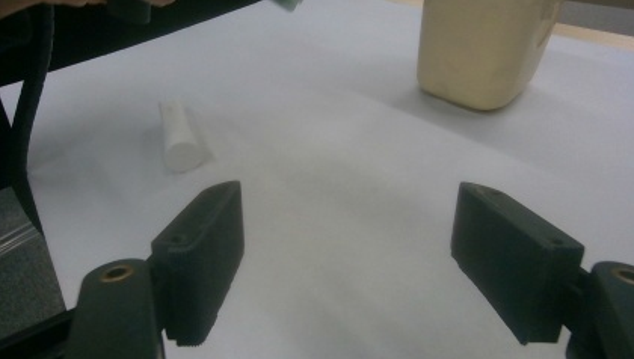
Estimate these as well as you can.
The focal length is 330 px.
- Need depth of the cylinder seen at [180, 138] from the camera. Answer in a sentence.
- The cylinder seen at [180, 138] lies at roughly 25.0 centimeters from the camera.
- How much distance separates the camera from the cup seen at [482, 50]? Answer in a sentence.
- The cup seen at [482, 50] appears at a camera distance of 23.8 centimeters.
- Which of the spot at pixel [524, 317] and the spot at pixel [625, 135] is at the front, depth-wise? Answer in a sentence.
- The nearer to the camera, of the spot at pixel [524, 317] and the spot at pixel [625, 135], is the spot at pixel [524, 317].
